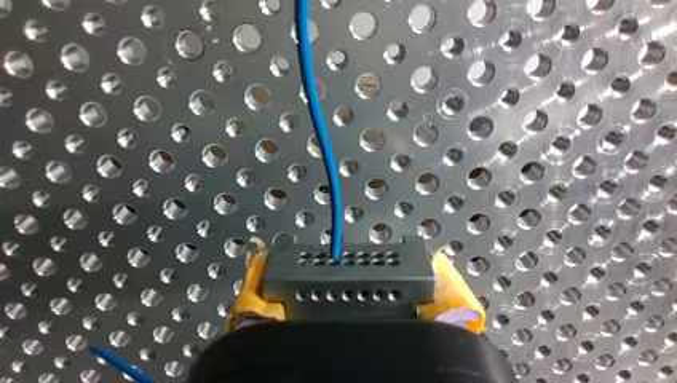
depth of point (x=34, y=42) (cm): 16.5
depth of point (x=545, y=229) (cm): 19.8
depth of the dark connector at pixel (x=348, y=270) (cm): 11.9
depth of point (x=198, y=236) (cm): 19.7
